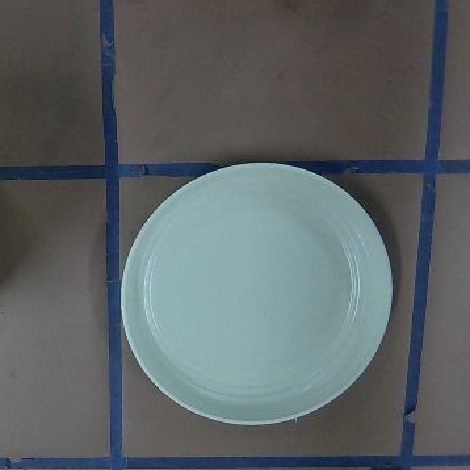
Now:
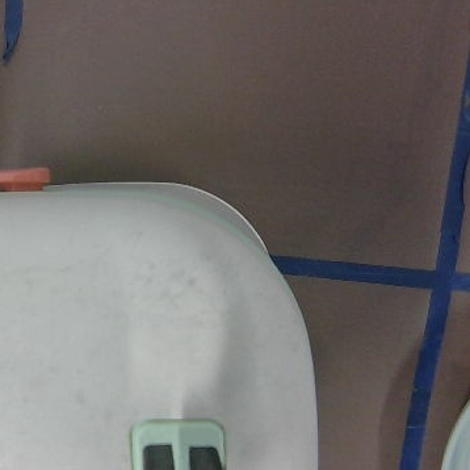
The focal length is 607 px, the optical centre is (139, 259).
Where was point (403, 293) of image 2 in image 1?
[87, 183]
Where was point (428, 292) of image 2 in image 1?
[104, 181]
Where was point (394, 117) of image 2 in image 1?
[58, 57]
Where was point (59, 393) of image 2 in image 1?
out of view
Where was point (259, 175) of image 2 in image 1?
out of view
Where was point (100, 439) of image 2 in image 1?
out of view
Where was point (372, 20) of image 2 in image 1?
out of view
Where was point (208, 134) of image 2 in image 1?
out of view
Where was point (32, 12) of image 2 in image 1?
out of view
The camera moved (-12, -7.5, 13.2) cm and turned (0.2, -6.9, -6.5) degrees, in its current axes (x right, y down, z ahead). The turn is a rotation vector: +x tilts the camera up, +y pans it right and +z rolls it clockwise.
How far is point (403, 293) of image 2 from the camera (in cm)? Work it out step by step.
Match in image 1: (87, 183)
Lens distortion: small
Without the rotation = (87, 183) rotated by (-0.2, 6.9, 6.5) degrees = (169, 184)
Disparity in x = 169 - 403 = -234 px
Pixels from centre = 169 - 139 = 30 px
Depth = (focal length * move right - pixels from centre * move ahead) / disparity = (607 * (-12) - 30 * 13.2) / (-234) = (-7284 - 396) / (-234) = -7680 / (-234) = 32.8 cm
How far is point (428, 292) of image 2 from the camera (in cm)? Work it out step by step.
Match in image 1: (104, 181)
Lens distortion: small
Without the rotation = (104, 181) rotated by (-0.2, 6.9, 6.5) degrees = (186, 184)
Disparity in x = 186 - 428 = -242 px
Pixels from centre = 186 - 139 = 47 px
Depth = (focal length * move right - pixels from centre * move ahead) / disparity = (607 * (-12) - 47 * 13.2) / (-242) = (-7284 - 620.4) / (-242) = -7904.4 / (-242) = 32.7 cm
